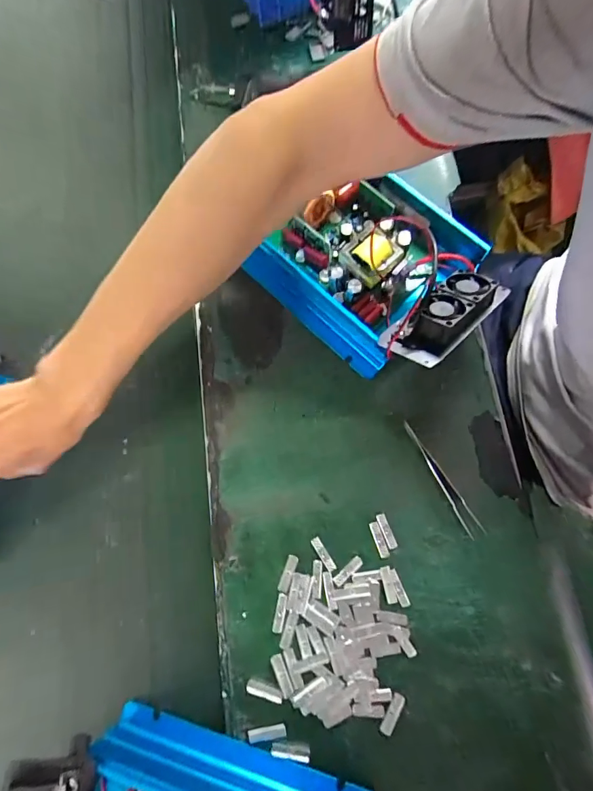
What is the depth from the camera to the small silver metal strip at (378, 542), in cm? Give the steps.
Edge pixels: (372, 522), (386, 558)
True span across the line of sight ≈ 3.4 cm
Apparent span = sqrt((386 - 372)^2 + (558 - 522)^2) = 39 px
Focal length ≈ 410 px
Depth = focal length * true span / apparent span = 410 * 3.4 / 39 = 35.7 cm
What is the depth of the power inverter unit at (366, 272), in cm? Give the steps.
Edge pixels: (293, 218), (445, 357)
True span across the line of sight ≈ 19.8 cm
Apparent span = sqrt((445 - 293)^2 + (357 - 218)^2) = 206 px
Depth = focal length * true span / apparent span = 410 * 19.8 / 206 = 39.4 cm
